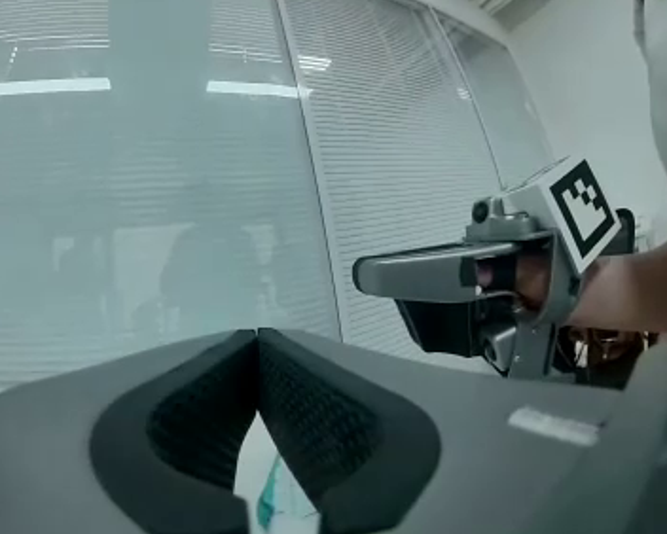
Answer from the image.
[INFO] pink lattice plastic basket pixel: No pink lattice plastic basket in view.
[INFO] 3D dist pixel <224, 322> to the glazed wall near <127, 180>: 42.8 centimetres.
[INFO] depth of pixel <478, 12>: 172.1 centimetres.
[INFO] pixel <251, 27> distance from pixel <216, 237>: 73.8 centimetres.
